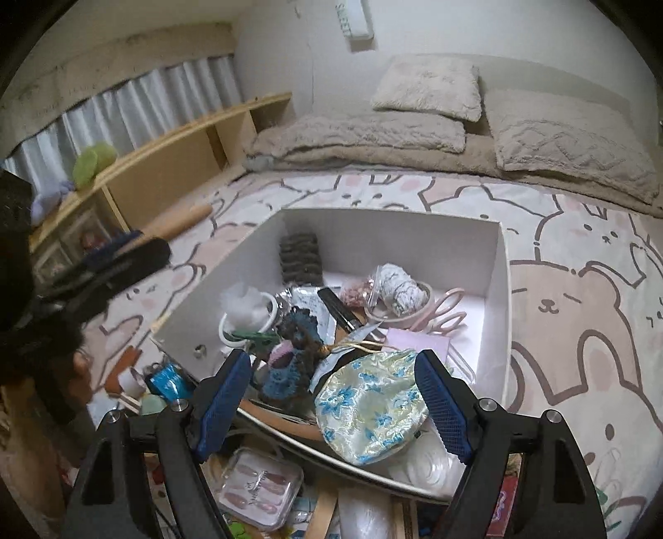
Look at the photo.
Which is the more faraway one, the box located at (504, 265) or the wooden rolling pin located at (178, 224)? the box
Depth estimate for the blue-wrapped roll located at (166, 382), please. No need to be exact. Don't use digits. twenty-seven centimetres
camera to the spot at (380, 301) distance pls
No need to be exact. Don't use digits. thirty-one centimetres
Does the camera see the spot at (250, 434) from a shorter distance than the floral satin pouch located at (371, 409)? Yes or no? no
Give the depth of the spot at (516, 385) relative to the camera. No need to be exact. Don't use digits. twenty-one centimetres
